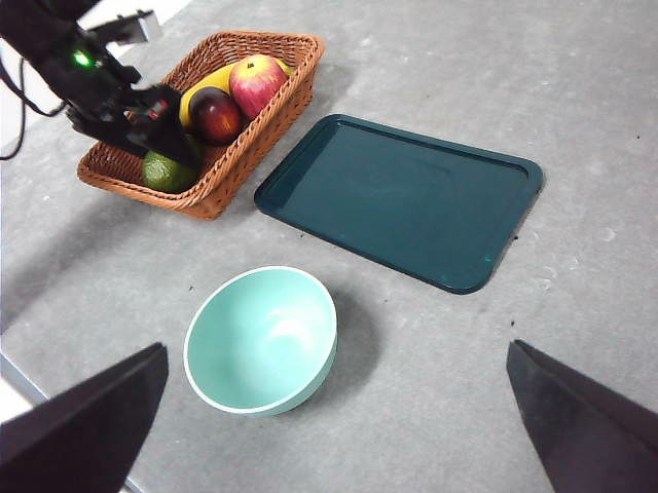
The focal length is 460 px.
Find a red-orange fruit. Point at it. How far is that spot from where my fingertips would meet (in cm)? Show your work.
Where the fingertips would meet: pixel (340, 356), depth ≈ 12.3 cm
Red-orange fruit: pixel (258, 84), depth ≈ 53.6 cm
Forward = object depth − fingertip depth = 53.6 − 12.3 = 41.3 cm
Right of the fingertips ≈ -9.2 cm
Down from the fingertips ≈ -21.5 cm
Distance = √(forward² + right² + down²) = √(41.3² + (-9.2)² + (-21.5)²) = 47.5 cm
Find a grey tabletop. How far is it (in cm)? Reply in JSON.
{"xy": [637, 309], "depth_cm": 35.1}
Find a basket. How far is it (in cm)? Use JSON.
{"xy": [261, 117], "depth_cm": 50.6}
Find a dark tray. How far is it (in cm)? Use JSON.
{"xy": [411, 196], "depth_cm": 46.5}
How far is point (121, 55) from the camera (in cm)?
81.7
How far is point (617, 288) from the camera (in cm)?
36.5
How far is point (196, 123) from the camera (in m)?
0.546
